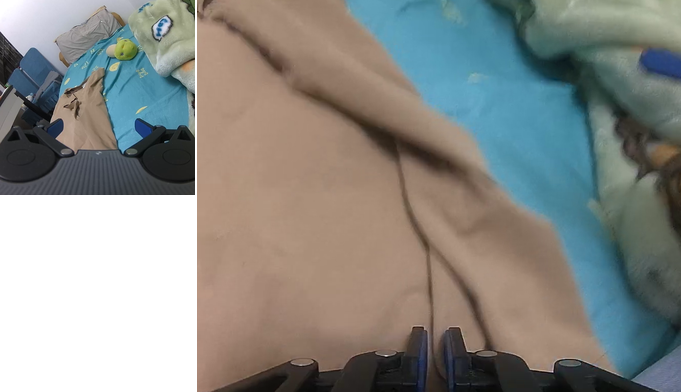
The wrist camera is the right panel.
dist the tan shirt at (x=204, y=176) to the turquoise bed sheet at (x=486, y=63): 31.7 centimeters
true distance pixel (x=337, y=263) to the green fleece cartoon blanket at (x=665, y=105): 32.1 centimeters
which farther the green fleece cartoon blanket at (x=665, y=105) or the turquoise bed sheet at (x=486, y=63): the turquoise bed sheet
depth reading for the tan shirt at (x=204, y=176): 17.3 centimeters
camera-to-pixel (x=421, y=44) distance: 35.4 centimeters
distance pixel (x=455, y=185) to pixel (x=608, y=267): 14.1 centimeters
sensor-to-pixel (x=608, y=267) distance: 26.4 centimeters
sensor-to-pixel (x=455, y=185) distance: 21.6 centimeters
